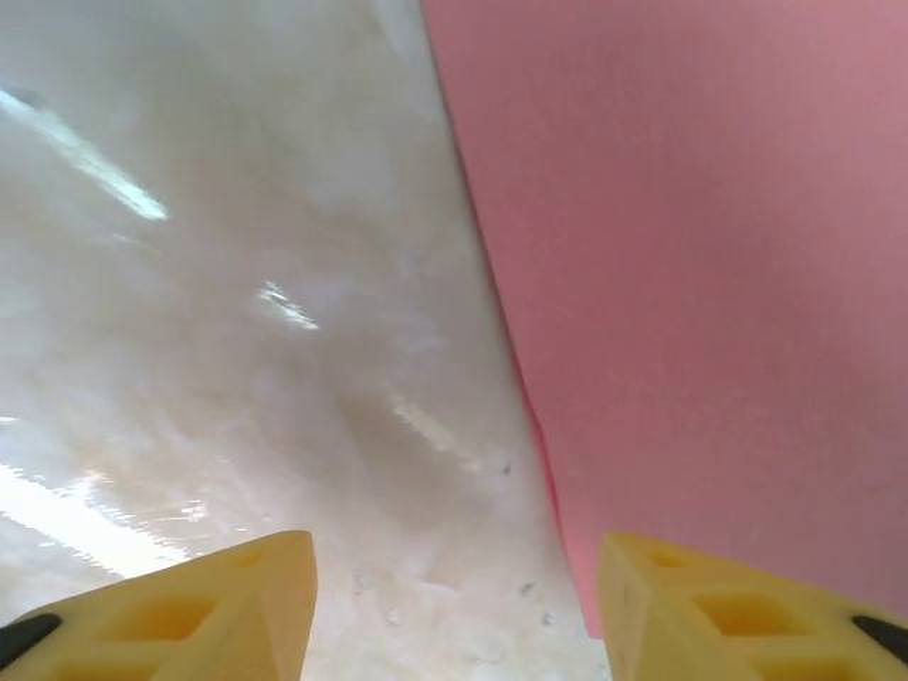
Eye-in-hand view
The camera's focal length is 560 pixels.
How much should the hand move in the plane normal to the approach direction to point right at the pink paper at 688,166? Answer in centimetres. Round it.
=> right: 7cm, then up: 5cm
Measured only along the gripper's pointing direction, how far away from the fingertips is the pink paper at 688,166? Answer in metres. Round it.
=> about 0.10m
